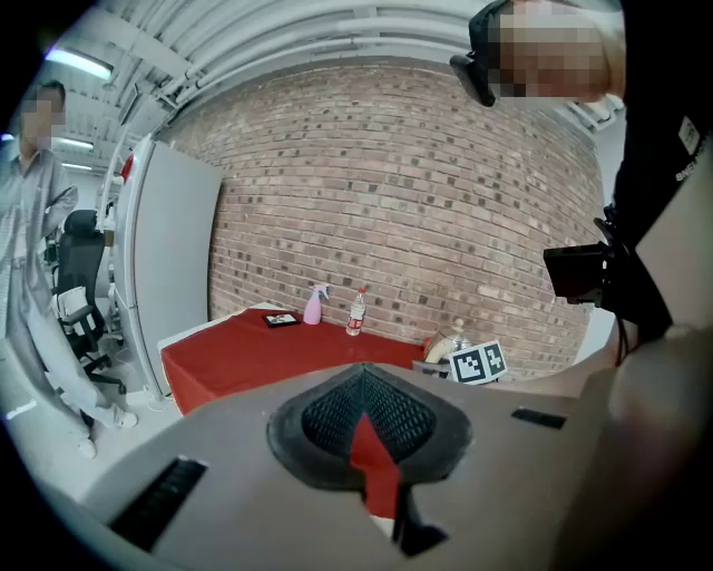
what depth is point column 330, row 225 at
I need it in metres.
about 0.778 metres
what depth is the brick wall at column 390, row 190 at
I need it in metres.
about 0.702 metres
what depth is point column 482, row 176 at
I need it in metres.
about 0.602 metres
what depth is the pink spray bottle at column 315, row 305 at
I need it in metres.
about 0.770 metres
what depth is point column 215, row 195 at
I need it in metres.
about 0.804 metres
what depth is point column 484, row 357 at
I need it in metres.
about 0.229 metres
